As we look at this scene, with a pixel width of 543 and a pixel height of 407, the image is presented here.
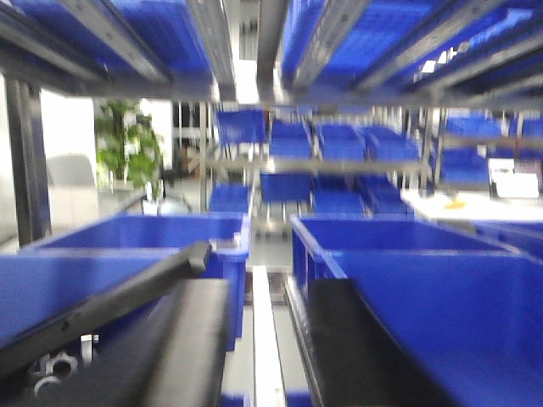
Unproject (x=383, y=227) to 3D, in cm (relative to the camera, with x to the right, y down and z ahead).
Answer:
(31.6, 11.1, 109.2)

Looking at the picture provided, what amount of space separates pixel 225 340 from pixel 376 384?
3.1cm

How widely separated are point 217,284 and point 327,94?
93.8 centimetres

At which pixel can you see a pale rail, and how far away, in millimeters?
[265, 357], 687 millimeters

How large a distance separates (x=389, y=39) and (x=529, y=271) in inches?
18.08

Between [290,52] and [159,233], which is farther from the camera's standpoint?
[159,233]

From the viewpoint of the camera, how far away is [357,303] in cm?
10.3

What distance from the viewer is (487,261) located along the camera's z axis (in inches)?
27.93

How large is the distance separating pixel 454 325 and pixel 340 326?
0.736m

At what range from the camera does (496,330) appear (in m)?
0.726

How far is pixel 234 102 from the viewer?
3.194 feet

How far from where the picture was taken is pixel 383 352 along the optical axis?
3.37 inches

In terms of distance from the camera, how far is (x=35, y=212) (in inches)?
35.86

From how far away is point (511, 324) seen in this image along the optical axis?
0.725 m

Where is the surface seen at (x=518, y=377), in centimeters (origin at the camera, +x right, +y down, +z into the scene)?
(39.2, 29.4, 64.0)

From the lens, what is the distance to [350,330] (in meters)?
0.090

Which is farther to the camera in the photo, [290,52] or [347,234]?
[347,234]

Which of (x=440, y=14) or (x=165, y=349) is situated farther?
(x=440, y=14)
